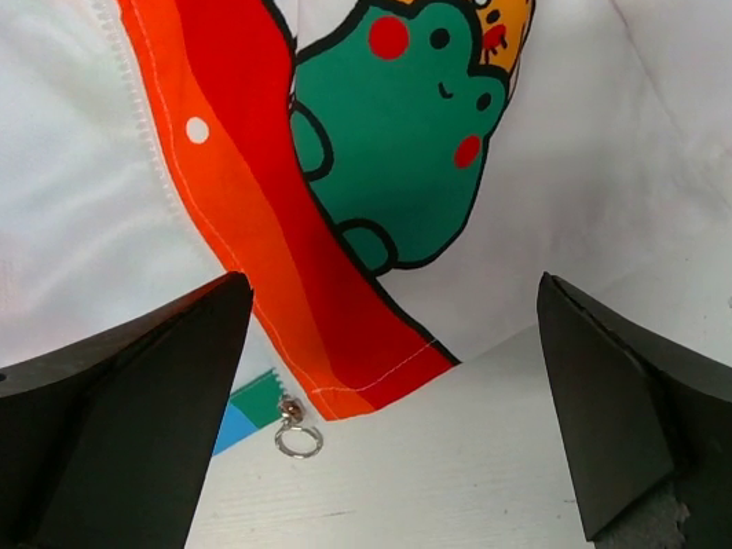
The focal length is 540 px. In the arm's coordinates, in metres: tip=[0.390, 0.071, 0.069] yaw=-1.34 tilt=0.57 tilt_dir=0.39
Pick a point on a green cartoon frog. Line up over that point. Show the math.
Green cartoon frog: at (416, 95)
Where the gripper would land: (410, 234)
Gap right in the image ≈ 0.002 m
Gap up in the image ≈ 0.049 m
Image right, in the arm's axes = (cos(yaw), sin(yaw)) = (cos(-1.34), sin(-1.34)) = (0.229, -0.973)
Image up, in the arm's axes = (-sin(yaw), cos(yaw)) = (0.973, 0.229)
Move = gap right × image right + gap up × image up = 0.002 × (0.229, -0.973) + 0.049 × (0.973, 0.229) = (0.048, 0.009) m
Goal = tip + move = (0.390, 0.071) + (0.048, 0.009) = (0.438, 0.080) m
Distance to move = √(0.048² + 0.009²) = 0.049 m
Lined up to begin with (within 0.02 m)? 0.049 ≥ 0.02, so no
